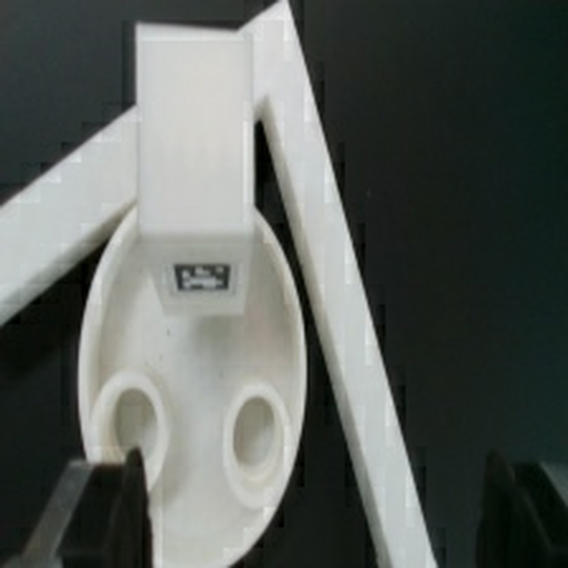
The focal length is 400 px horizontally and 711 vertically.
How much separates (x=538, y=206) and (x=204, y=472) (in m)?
0.216

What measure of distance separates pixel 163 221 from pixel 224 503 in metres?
0.107

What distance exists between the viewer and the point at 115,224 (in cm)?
18.3

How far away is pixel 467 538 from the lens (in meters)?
0.236

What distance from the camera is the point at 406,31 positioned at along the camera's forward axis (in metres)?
0.231

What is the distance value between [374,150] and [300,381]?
88mm

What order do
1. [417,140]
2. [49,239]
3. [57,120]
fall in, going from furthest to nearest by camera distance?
[417,140] > [57,120] > [49,239]

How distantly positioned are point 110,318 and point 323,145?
11.1 cm

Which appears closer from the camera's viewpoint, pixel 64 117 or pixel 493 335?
pixel 64 117

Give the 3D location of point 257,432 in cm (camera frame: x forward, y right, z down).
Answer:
(20.7, -1.6, 4.4)

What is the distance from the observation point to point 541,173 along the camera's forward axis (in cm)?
24.6

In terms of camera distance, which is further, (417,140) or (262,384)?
(417,140)

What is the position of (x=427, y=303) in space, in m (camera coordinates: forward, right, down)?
(0.232, 0.081, 0.008)

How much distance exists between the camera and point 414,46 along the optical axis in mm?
231

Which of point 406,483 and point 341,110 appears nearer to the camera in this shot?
point 406,483

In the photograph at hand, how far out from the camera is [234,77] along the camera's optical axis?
126 mm

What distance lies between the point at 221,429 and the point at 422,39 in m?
0.167

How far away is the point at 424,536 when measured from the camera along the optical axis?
0.201 meters

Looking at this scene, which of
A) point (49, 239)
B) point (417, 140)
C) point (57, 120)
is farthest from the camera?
point (417, 140)

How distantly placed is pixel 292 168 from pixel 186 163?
0.251 feet

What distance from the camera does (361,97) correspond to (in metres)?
0.226

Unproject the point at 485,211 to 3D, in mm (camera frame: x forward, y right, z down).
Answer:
(239, 117, -23)

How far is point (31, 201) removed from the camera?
169mm
